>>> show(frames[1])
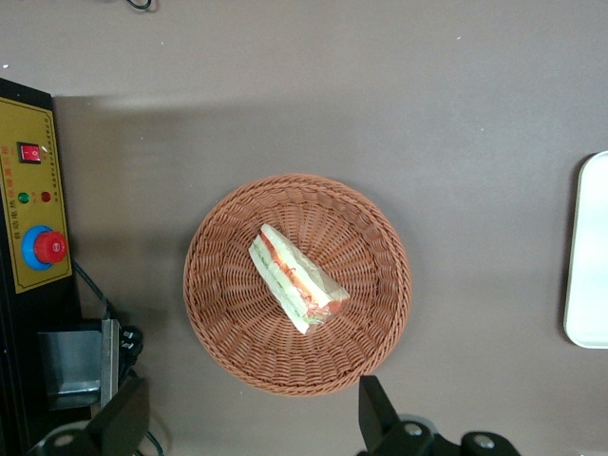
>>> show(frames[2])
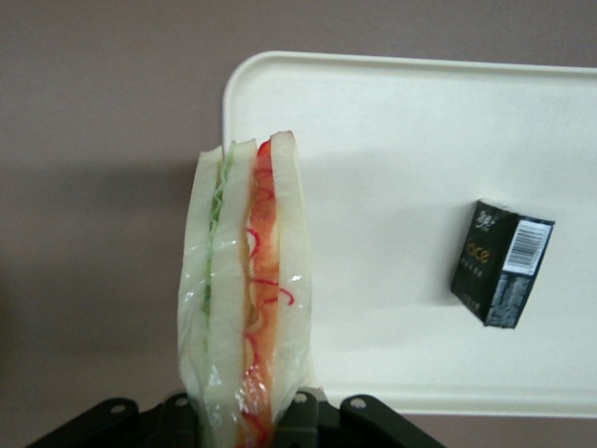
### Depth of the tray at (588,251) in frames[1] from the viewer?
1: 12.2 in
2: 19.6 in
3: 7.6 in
2

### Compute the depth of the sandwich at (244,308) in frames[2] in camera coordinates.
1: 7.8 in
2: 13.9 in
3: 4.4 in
3

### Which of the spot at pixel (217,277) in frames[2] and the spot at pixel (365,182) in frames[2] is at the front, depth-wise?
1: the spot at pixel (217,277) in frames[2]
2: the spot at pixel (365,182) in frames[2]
1

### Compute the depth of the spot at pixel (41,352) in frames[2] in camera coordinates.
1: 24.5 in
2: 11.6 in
2

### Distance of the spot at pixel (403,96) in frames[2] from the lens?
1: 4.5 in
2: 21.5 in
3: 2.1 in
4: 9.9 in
4

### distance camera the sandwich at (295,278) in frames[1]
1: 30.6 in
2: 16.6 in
2

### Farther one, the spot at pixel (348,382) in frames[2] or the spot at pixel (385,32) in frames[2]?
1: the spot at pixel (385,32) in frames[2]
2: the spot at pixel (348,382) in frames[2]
2

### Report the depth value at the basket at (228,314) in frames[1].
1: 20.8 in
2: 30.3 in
1

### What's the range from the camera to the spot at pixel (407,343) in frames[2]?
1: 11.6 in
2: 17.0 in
1

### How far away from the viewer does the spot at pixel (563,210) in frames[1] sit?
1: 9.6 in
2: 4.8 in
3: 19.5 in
3

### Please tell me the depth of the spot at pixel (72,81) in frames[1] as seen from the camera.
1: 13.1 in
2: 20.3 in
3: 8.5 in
2

